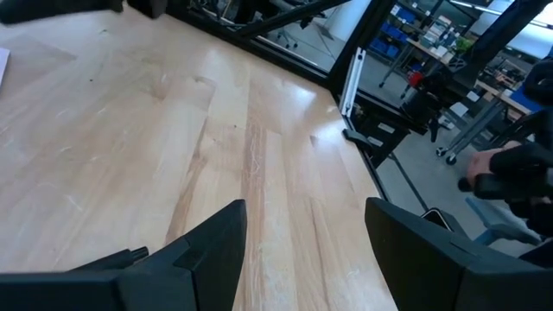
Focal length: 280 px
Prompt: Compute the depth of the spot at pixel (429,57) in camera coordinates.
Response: around 3845 millimeters

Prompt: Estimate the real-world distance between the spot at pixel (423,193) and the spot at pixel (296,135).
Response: around 2317 millimeters

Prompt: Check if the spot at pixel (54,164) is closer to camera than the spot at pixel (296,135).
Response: yes

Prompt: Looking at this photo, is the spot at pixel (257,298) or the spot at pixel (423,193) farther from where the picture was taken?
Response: the spot at pixel (423,193)

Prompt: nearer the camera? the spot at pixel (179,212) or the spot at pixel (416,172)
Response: the spot at pixel (179,212)

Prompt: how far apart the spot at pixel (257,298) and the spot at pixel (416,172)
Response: around 2785 millimeters

